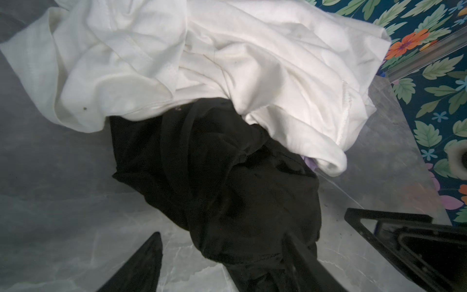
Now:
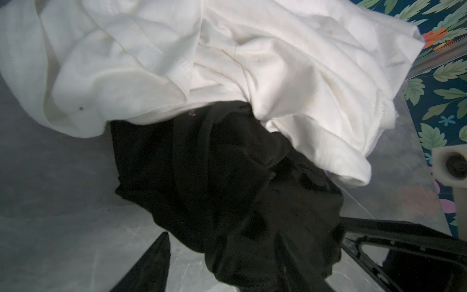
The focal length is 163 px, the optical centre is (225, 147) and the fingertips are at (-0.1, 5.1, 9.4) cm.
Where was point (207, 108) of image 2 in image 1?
[191, 104]
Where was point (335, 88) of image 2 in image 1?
[303, 82]
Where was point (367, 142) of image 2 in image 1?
[339, 130]
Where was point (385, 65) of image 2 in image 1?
[356, 63]
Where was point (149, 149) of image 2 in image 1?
[141, 139]
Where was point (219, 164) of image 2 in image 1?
[199, 148]
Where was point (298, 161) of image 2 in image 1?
[276, 150]
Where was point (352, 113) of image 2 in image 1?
[321, 104]
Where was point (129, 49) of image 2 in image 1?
[125, 57]
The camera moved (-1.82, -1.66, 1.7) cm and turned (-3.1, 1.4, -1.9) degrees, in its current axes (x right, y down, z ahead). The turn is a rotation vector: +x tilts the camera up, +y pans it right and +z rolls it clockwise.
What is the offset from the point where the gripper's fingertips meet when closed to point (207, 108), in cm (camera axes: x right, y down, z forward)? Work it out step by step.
In image 1: (191, 104)
Lens distortion: small
With the camera's turn undone = (191, 104) rotated by (3.1, -1.4, 1.9) degrees = (188, 93)
Disparity in x = 188 − 207 = -19 px
Pixels from centre = 188 − 225 = -37 px
Depth = (focal length × move right − pixels from centre × move ahead) / disparity = (163 × (-1.82) − (-37) × 1.7) / (-19) = (-296.66 − (-62.9)) / (-19) = -233.76 / (-19) = 12.3 cm
Right of the camera ≈ -1.3 cm
Down from the camera ≈ -2.8 cm
From the fingertips = (right, down, depth) − fingertips = (-1.3, -2.8, 12.3) − (-0.1, 5.1, 9.4) = (-1.2, -7.9, 2.9) cm
Between the fingers? no
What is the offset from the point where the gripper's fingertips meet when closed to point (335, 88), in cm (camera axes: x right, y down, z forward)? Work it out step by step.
In image 1: (303, 82)
Lens distortion: small
With the camera's turn undone = (303, 82) rotated by (3.1, -1.4, 1.9) degrees = (302, 75)
Disparity in x = 302 − 335 = -33 px
Pixels from centre = 302 − 225 = 77 px
Depth = (focal length × move right − pixels from centre × move ahead) / disparity = (163 × (-1.82) − 77 × 1.7) / (-33) = (-296.66 − 130.9) / (-33) = -427.56 / (-33) = 13.0 cm
Right of the camera ≈ 8.8 cm
Down from the camera ≈ -4.5 cm
From the fingertips = (right, down, depth) − fingertips = (8.8, -4.5, 13.0) − (-0.1, 5.1, 9.4) = (8.9, -9.6, 3.6) cm
Between the fingers? no
